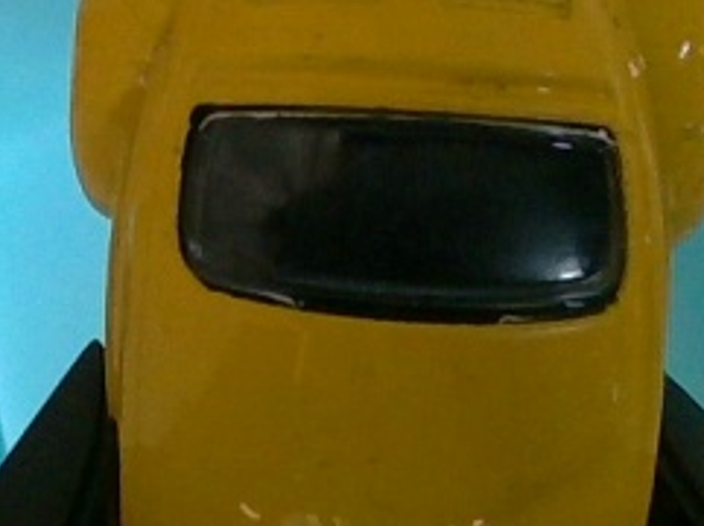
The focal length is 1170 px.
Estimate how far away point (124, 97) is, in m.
0.081
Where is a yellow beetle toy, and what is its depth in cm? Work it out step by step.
Location: (387, 273)
Opposite edges: (112, 257), (667, 257)
Size in the image = 667 - 112 = 555 px
Physical size ~ 3.5 cm
Depth = focal length * physical size / size in the image = 1170 * 3.5 / 555 = 7.4 cm
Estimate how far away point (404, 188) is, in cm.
6.9
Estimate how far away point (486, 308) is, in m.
0.069
